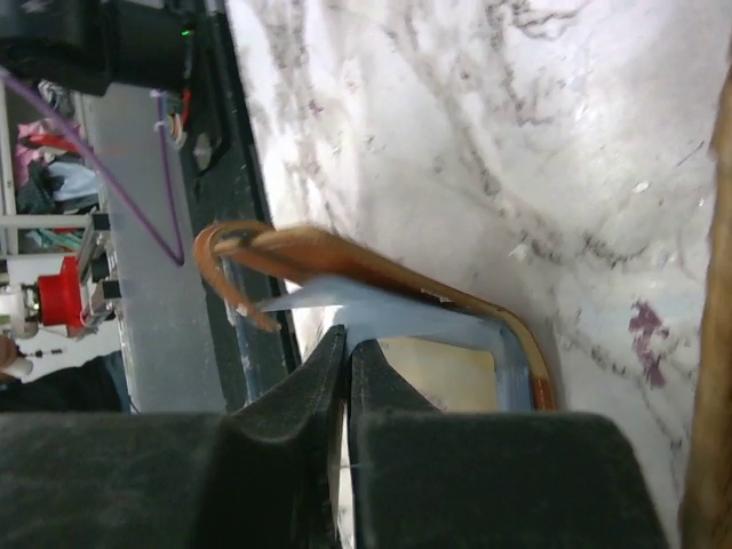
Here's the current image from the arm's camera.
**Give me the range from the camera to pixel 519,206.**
It's about 16.1 cm away.

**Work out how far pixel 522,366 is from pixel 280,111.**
Close to 21.7 cm.

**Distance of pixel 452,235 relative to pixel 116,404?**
Roughly 102.5 cm in a straight line.

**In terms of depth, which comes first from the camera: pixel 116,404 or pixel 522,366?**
pixel 522,366

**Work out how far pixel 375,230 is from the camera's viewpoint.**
Estimated at 22.4 cm.

